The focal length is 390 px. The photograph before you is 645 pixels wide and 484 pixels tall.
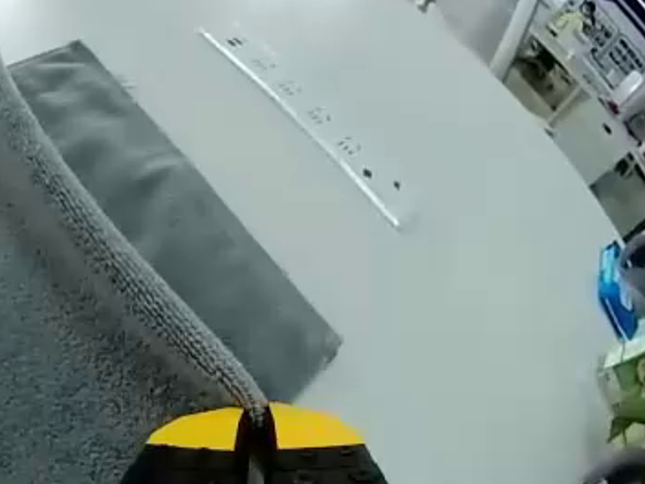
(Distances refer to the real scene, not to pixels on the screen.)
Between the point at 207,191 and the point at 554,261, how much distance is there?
447 millimetres

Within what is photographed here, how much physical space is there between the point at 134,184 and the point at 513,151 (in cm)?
55.3

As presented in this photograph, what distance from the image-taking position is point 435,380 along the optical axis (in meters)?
0.273

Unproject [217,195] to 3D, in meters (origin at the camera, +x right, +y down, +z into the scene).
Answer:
(-0.070, -0.032, 0.253)

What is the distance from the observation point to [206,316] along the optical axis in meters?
0.210

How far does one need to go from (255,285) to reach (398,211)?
6.37 inches

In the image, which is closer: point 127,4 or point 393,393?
point 393,393

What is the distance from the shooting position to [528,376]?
32.8cm

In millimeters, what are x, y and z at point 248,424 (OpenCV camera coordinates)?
(-20, 55, 106)

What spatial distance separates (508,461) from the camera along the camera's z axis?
270 millimetres

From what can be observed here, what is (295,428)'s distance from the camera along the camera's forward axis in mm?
95

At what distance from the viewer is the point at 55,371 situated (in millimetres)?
128

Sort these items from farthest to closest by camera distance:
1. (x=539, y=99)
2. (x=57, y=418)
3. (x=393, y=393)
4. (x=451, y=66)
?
(x=539, y=99) > (x=451, y=66) > (x=393, y=393) > (x=57, y=418)

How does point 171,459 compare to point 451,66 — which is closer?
point 171,459

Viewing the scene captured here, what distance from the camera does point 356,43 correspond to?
19.20 inches

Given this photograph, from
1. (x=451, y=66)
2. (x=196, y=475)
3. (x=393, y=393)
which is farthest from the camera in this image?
(x=451, y=66)

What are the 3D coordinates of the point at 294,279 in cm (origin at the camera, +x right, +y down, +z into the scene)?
(-1.9, 2.5, 25.7)

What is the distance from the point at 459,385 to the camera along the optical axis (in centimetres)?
28.2

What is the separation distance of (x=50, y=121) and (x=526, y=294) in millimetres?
473

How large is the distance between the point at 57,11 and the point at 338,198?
1.143ft

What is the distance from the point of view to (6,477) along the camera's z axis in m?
0.111

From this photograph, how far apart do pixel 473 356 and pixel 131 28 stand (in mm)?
443

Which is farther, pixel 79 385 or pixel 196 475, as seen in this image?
pixel 79 385
